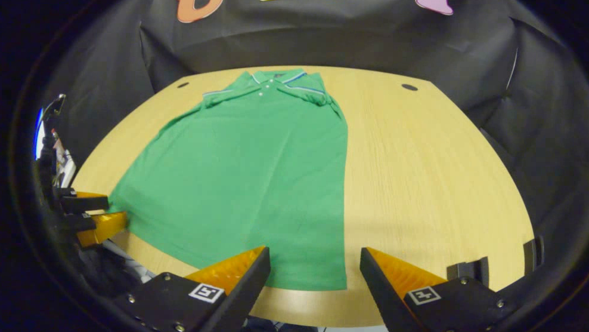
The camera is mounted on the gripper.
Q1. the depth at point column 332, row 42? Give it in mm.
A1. 551 mm.

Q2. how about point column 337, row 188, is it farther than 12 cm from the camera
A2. Yes.

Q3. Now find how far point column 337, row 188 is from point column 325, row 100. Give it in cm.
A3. 24.2 cm.

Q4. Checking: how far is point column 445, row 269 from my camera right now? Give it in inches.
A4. 5.2 in.

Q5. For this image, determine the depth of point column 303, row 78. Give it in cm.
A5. 52.4 cm.

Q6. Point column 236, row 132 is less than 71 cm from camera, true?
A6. Yes.

